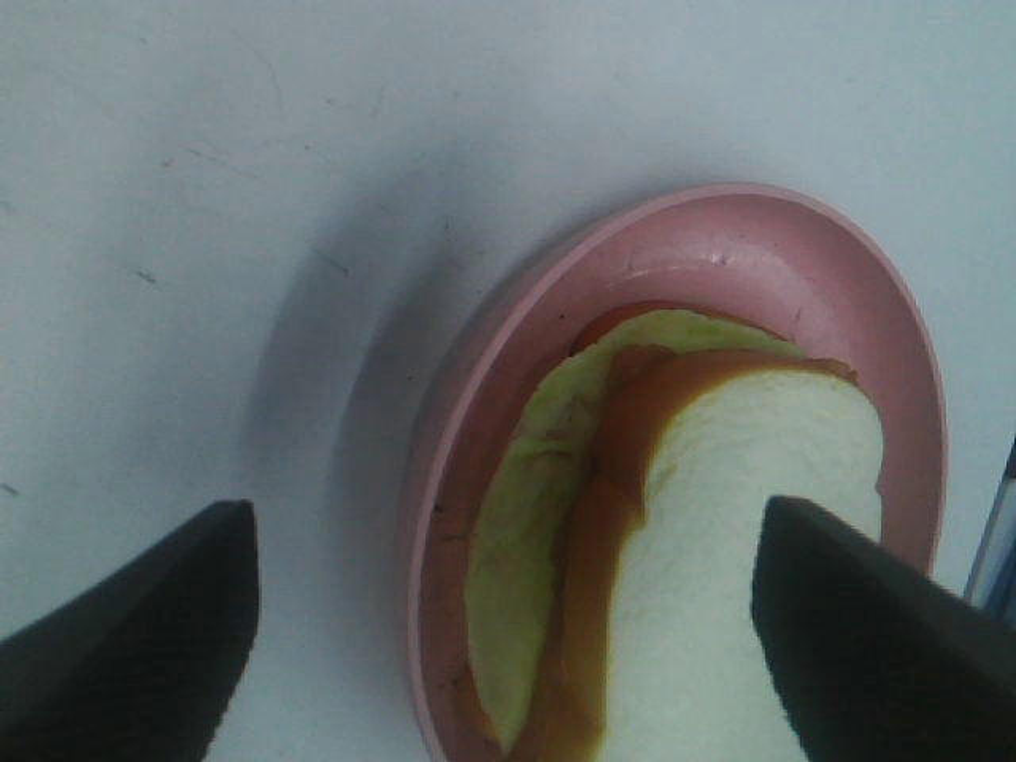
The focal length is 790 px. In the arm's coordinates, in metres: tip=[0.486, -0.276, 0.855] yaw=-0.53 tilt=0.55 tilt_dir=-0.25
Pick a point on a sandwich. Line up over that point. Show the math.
Sandwich: pixel (699, 556)
Where the gripper would land: (302, 395)
Gap right in the image ≈ 0.087 m
Gap up in the image ≈ -0.041 m
Image right, in the arm's axes = (cos(yaw), sin(yaw)) = (cos(-0.53), sin(-0.53)) = (0.863, -0.506)
Image up, in the arm's axes = (-sin(yaw), cos(yaw)) = (0.506, 0.863)
Move = gap right × image right + gap up × image up = 0.087 × (0.863, -0.506) + (-0.041) × (0.506, 0.863) = (0.054, -0.079) m
Goal = tip + move = (0.486, -0.276) + (0.054, -0.079) = (0.540, -0.355) m
Length of the move = √(0.054² + (-0.079)²) = 0.096 m
Already lined up (within 0.02 m)? 0.096 ≥ 0.02, so no
